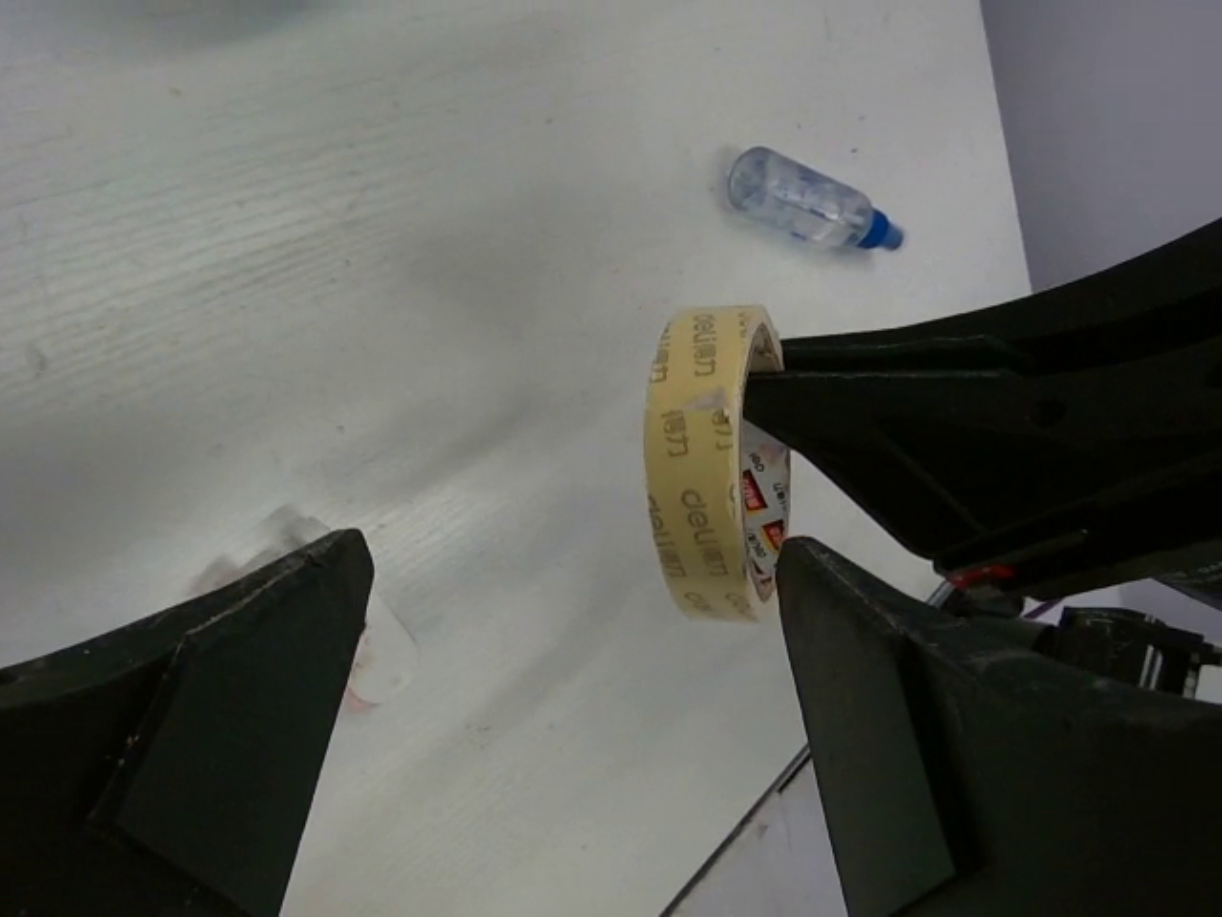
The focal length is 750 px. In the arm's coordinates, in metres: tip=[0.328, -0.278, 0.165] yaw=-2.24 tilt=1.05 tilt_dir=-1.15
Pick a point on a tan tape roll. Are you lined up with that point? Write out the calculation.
Tan tape roll: at (715, 469)
Going straight down, the gripper lands at: (323, 509)
Error right in the image ≈ 0.019 m
Error up in the image ≈ 0.016 m
Image right, in the arm's axes = (cos(yaw), sin(yaw)) = (cos(-2.24), sin(-2.24)) = (-0.620, -0.784)
Image up, in the arm's axes = (-sin(yaw), cos(yaw)) = (0.784, -0.620)
Move = error right × image right + error up × image up = 0.019 × (-0.620, -0.784) + 0.016 × (0.784, -0.620) = (0.001, -0.025) m
Target = tip + move = (0.328, -0.278) + (0.001, -0.025) = (0.329, -0.303) m
Length of the move = √(0.001² + (-0.025)²) = 0.025 m
Lined up (within 0.02 m)? 0.025 ≥ 0.02, so no
